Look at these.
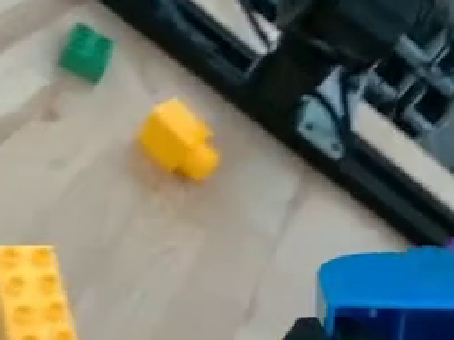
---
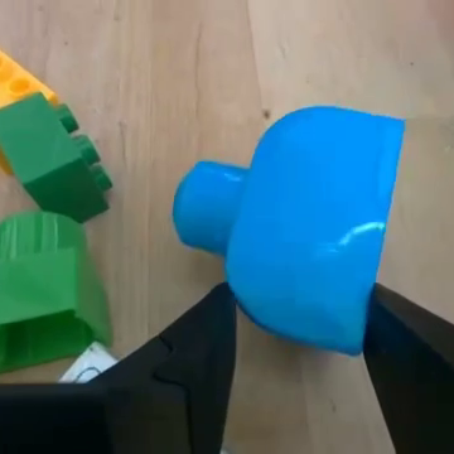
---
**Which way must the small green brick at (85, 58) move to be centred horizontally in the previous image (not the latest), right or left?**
Right.

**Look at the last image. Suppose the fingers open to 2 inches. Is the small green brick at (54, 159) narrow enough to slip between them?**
Yep.

